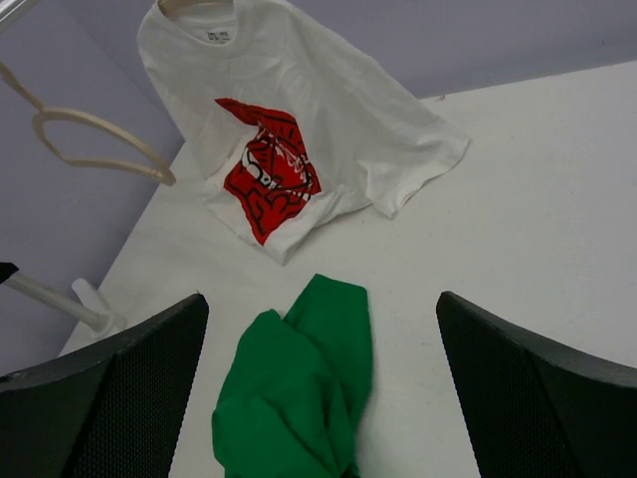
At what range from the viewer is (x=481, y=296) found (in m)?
0.44

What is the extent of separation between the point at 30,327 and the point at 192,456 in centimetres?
49.4

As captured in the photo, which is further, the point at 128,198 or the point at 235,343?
the point at 128,198

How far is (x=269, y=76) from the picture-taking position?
1.689 feet

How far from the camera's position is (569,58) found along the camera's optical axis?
0.57 meters

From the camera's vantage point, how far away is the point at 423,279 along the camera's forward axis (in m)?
0.49

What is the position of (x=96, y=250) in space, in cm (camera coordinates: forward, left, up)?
(86.0, 51.0, -1.2)

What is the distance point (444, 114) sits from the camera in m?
0.63

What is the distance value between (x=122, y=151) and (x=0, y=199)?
26.8 cm

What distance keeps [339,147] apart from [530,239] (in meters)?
0.27

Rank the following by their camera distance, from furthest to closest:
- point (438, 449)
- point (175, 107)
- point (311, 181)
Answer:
point (175, 107) > point (311, 181) > point (438, 449)

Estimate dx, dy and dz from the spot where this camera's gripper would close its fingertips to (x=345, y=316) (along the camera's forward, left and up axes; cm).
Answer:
(35.2, -2.6, -7.3)

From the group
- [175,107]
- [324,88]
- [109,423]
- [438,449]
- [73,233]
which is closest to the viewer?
[109,423]

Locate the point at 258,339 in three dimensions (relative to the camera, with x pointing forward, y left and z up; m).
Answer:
(0.500, 0.087, -0.120)

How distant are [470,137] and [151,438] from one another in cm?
57.8

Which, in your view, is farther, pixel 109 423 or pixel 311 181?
pixel 311 181

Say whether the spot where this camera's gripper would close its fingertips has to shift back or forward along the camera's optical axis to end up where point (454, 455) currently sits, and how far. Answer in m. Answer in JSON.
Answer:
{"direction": "forward", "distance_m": 0.222}

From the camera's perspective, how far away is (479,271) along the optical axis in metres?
0.46

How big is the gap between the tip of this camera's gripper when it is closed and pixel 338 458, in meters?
0.29

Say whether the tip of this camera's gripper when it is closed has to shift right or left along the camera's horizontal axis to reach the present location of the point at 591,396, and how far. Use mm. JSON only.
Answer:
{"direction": "right", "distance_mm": 45}

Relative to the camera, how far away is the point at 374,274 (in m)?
0.53

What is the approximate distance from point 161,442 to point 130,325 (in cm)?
67.3

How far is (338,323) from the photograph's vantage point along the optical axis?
0.50 meters

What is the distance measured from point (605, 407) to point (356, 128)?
19.58 inches

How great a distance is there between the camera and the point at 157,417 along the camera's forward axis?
10.5 cm

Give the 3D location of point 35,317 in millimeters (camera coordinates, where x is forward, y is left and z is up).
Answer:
(763, 574, -142)

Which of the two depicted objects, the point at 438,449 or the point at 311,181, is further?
the point at 311,181
